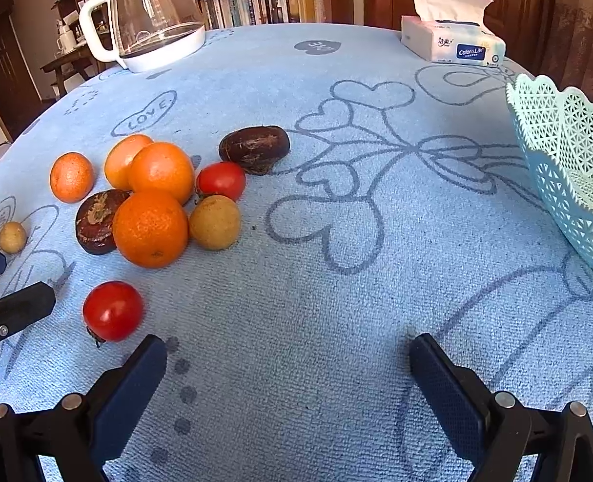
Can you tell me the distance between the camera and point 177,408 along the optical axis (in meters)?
0.099

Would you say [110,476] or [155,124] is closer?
[110,476]

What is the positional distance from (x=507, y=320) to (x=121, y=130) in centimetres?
33.7

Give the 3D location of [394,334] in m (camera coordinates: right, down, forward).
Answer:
(0.040, 0.038, 0.114)

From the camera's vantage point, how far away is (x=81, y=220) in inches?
5.62

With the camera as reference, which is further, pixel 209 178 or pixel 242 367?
pixel 209 178

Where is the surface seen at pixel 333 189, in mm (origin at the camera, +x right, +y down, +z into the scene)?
(21, -29, 167)

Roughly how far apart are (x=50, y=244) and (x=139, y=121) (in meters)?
0.153

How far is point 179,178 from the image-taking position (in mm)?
149

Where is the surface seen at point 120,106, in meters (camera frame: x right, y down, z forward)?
(-0.207, -0.163, 0.286)

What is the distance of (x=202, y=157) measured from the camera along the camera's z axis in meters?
0.200

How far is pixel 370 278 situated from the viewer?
0.130 metres

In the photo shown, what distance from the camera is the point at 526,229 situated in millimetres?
140

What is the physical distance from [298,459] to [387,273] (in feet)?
0.284

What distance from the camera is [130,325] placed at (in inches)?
4.47

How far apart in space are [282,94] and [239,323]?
0.684ft

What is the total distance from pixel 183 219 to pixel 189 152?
0.094 m

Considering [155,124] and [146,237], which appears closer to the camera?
[146,237]

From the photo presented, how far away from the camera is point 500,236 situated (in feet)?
0.454

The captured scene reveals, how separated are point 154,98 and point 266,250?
10.09 inches

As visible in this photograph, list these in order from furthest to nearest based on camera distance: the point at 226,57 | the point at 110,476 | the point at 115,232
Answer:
1. the point at 226,57
2. the point at 115,232
3. the point at 110,476

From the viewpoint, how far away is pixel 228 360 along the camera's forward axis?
11.2 centimetres

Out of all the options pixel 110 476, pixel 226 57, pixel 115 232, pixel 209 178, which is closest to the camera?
pixel 110 476
